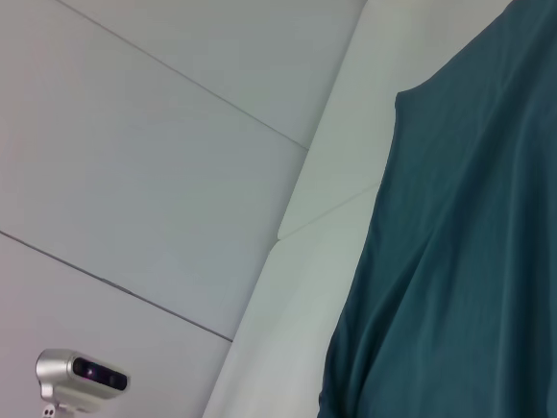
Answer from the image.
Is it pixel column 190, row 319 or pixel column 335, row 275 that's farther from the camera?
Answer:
pixel column 190, row 319
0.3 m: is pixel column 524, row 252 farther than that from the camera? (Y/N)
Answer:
Y
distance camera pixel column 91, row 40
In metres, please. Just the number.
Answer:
1.011
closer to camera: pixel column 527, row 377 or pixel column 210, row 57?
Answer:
pixel column 527, row 377
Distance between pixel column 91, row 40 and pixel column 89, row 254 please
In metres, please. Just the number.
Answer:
0.374
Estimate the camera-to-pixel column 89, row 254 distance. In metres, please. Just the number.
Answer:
0.915
